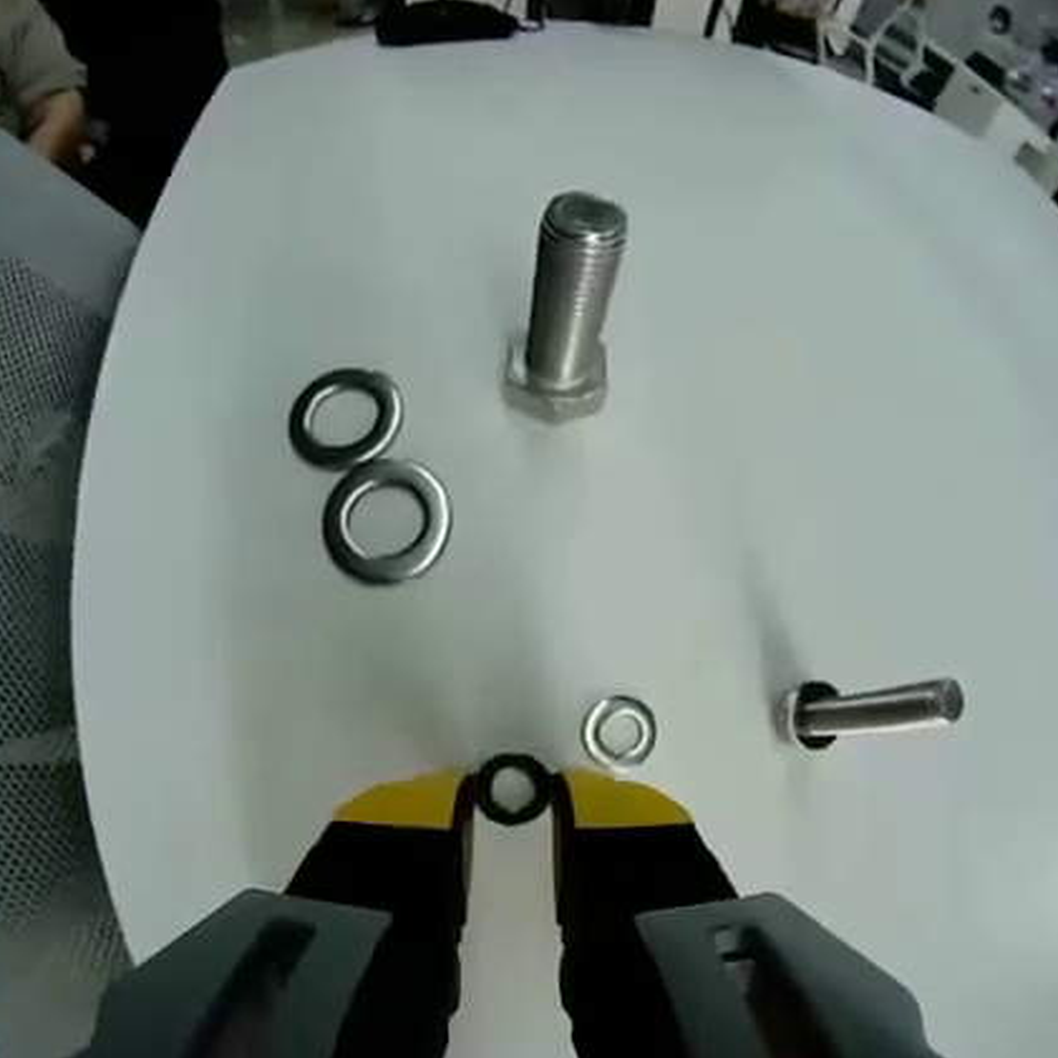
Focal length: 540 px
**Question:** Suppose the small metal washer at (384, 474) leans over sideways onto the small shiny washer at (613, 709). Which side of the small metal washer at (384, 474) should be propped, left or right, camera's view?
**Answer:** right

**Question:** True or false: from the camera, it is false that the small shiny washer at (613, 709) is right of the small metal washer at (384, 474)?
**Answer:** false

